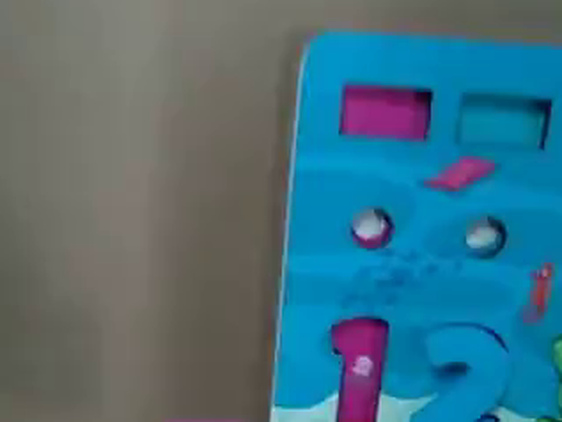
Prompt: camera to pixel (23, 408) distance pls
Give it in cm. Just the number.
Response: 21.2

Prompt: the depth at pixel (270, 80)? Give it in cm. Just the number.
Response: 19.9

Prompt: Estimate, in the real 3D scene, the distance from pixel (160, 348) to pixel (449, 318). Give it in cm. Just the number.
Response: 8.8

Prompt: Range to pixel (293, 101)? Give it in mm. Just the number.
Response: 200

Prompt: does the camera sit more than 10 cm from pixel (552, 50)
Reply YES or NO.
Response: YES

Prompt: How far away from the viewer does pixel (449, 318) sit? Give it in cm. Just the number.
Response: 20.3

